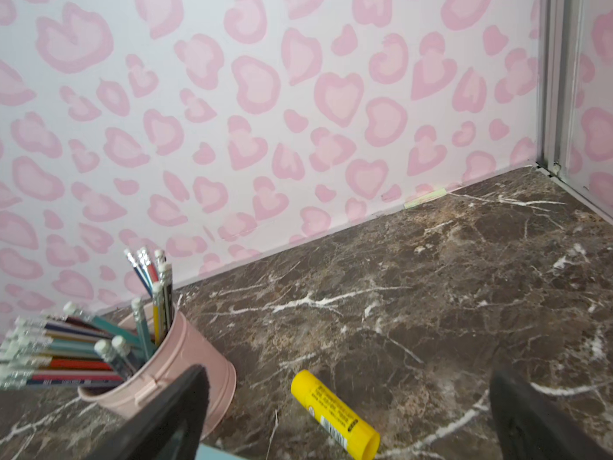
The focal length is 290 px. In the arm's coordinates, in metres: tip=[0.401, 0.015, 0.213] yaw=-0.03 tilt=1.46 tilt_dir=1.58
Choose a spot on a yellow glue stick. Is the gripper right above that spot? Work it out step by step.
Yellow glue stick: at (353, 433)
Where the gripper would land: below the image
Gap right in the image ≈ -0.060 m
Gap up in the image ≈ 0.059 m
Image right, in the arm's axes = (cos(yaw), sin(yaw)) = (cos(-0.03), sin(-0.03)) = (1.000, -0.030)
Image up, in the arm's axes = (-sin(yaw), cos(yaw)) = (0.030, 1.000)
Move = gap right · image right + gap up · image up = -0.060 · (1.000, -0.030) + 0.059 · (0.030, 1.000) = (-0.058, 0.061) m
Target = tip + move = (0.401, 0.015) + (-0.058, 0.061) = (0.343, 0.076) m
Distance to move = √((-0.058)² + 0.061²) = 0.084 m
Lined up (within 0.02 m)? 0.084 ≥ 0.02, so no
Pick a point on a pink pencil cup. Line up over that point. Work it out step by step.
Pink pencil cup: at (185, 348)
Where the gripper would land: below the image
Gap right in the image ≈ -0.211 m
Gap up in the image ≈ 0.124 m
Image right, in the arm's axes = (cos(yaw), sin(yaw)) = (cos(-0.03), sin(-0.03)) = (1.000, -0.030)
Image up, in the arm's axes = (-sin(yaw), cos(yaw)) = (0.030, 1.000)
Move = gap right · image right + gap up · image up = -0.211 · (1.000, -0.030) + 0.124 · (0.030, 1.000) = (-0.207, 0.130) m
Target = tip + move = (0.401, 0.015) + (-0.207, 0.130) = (0.194, 0.145) m
Distance to move = √((-0.207)² + 0.130²) = 0.244 m
Already lined up (within 0.02 m)? 0.244 ≥ 0.02, so no
